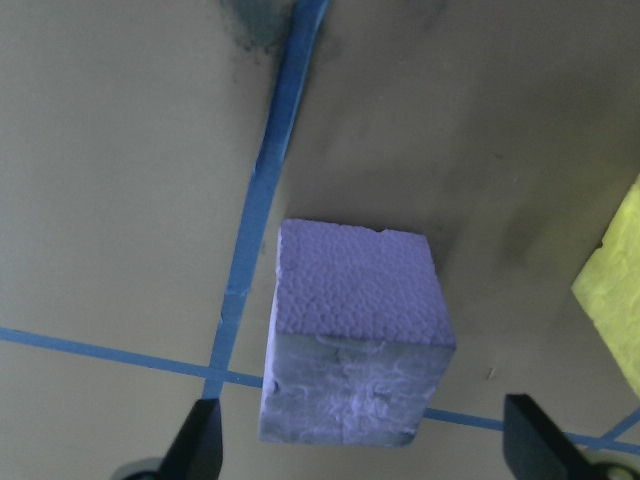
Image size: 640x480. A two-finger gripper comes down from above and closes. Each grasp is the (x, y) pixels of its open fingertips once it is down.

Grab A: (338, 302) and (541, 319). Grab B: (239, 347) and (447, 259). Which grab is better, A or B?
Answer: B

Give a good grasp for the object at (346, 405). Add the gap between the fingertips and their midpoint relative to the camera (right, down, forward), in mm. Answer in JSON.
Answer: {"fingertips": [[241, 331], [456, 317]], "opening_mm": 83, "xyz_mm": [8, 34, 178]}

